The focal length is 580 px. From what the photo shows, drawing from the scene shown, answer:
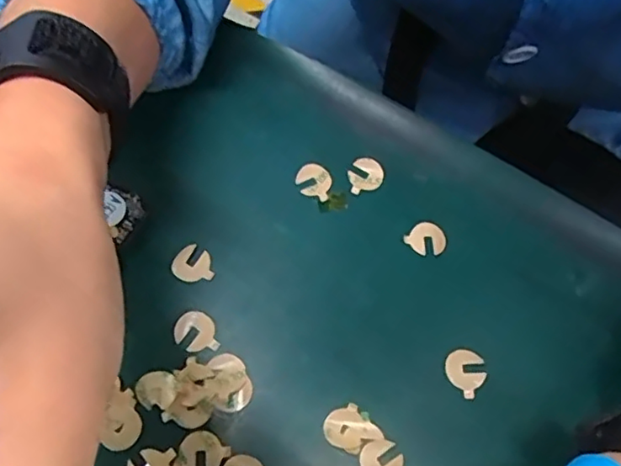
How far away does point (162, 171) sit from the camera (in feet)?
0.931

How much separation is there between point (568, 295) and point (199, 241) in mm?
178

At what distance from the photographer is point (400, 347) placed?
26.4cm

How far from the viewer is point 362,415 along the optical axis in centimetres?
24.8

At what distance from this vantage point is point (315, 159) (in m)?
0.301

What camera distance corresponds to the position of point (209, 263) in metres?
0.272

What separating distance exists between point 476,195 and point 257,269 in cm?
11.8

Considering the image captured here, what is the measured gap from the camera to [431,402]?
25.3 cm

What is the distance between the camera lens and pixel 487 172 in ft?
1.000

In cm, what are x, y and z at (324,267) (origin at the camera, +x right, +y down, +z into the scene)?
(0.7, 1.7, 27.9)

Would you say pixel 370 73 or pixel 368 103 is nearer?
pixel 368 103

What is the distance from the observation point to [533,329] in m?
0.271

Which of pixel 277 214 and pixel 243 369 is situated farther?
pixel 277 214

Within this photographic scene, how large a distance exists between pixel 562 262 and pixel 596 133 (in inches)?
8.59

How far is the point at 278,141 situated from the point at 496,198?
115mm

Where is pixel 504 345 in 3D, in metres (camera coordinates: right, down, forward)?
(0.088, 0.051, 0.265)

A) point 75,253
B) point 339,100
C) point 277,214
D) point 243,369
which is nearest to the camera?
point 75,253

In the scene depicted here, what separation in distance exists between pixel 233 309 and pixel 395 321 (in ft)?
0.243

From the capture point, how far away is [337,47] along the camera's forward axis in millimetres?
518

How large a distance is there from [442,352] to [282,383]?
73mm

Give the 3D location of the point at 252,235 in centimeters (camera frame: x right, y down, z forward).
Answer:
(-2.8, 0.1, 28.0)

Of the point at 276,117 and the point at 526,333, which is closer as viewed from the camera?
the point at 526,333

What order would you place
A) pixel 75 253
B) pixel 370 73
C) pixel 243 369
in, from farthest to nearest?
pixel 370 73
pixel 243 369
pixel 75 253
